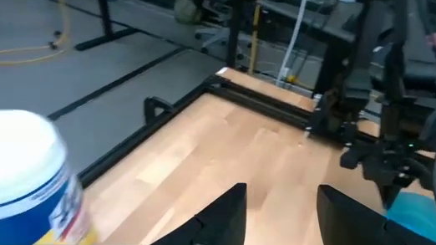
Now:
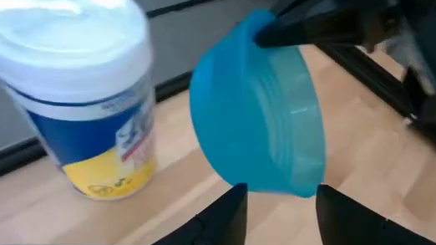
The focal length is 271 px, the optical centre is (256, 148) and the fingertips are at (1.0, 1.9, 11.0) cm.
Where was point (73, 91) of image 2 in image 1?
[2, 194]
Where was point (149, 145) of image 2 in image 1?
[85, 218]
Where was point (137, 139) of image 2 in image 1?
[71, 216]
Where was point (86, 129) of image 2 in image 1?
[19, 221]
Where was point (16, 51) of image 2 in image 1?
out of view
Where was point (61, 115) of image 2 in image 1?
out of view
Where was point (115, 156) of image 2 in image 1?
[53, 238]
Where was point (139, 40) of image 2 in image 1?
[51, 141]
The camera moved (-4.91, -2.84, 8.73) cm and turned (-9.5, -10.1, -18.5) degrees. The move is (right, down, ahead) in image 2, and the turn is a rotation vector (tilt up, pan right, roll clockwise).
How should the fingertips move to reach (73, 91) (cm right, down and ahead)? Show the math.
Same point in image 1: (2, 194)
Lens distortion: small, but the point shifts too little to triangulate reliably
Depth by eye ≈ 17.7 cm
Right of the camera = (x - centre x) * depth / focal length = (73 - 256) * 17.7 / 271 = -12.0 cm
Down from the camera = (y - centre y) * depth / focal length = (91 - 148) * 17.7 / 271 = -3.7 cm
From the fingertips = (right, down, depth) - fingertips = (-12.0, -3.7, 17.7) - (1.0, 1.9, 11.0) = (-13.0, -5.6, 6.7) cm
If I closed now, would that point be between the fingertips? no
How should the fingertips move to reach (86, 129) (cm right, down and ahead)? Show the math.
Same point in image 1: (19, 221)
Lens distortion: small
Without the rotation = (19, 221) rotated by (9.5, 10.1, 18.5) degrees = (91, 108)
Shift in y = 108 - 129 = -21 px
Pixels from centre = 108 - 148 = -40 px
Depth = (focal length * move down - pixels from centre * move ahead) / shift = (271 * (-2.84) - (-40) * 8.73) / (-21) = (-769.64 - (-349.2)) / (-21) = -420.44 / (-21) = 20.0 cm
Right of the camera ≈ -12.7 cm
Down from the camera ≈ -1.4 cm
From the fingertips = (right, down, depth) - fingertips = (-12.7, -1.4, 20.0) - (1.0, 1.9, 11.0) = (-13.7, -3.3, 9.0) cm
If I closed now, would that point be between the fingertips? no
